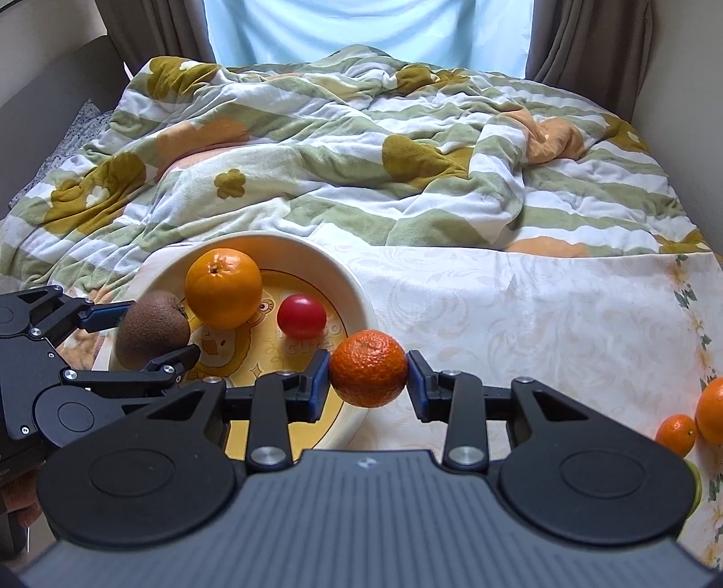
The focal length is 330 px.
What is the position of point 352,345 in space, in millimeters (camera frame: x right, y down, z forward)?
(-5, 26, 125)

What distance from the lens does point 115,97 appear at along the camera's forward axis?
954mm

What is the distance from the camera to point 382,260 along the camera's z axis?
0.906 ft

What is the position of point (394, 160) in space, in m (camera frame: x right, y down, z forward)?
(0.053, -0.210, 0.579)

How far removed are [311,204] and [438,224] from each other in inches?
9.43

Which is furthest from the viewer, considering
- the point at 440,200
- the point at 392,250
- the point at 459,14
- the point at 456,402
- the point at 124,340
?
the point at 459,14

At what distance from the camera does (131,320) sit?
0.595 ft

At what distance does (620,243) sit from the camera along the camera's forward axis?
0.433 meters

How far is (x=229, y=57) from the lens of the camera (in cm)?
113.5

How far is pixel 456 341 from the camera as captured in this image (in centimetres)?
22.3

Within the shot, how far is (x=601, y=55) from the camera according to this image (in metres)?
0.788

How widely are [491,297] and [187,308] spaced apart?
9.30 inches

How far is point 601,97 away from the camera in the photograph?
36.13 inches

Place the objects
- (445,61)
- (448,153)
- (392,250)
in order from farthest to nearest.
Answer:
(445,61)
(448,153)
(392,250)

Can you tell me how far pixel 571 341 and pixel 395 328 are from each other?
0.134 metres

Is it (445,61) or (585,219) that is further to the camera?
(445,61)

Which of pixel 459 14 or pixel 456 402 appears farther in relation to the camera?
pixel 459 14

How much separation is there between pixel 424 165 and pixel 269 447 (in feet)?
1.885

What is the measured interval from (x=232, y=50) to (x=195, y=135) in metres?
0.810

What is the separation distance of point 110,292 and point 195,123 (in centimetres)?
42.2

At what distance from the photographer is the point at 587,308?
229mm

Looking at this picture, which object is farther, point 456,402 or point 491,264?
point 491,264

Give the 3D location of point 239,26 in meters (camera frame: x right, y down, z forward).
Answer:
(-0.519, -1.037, 1.038)
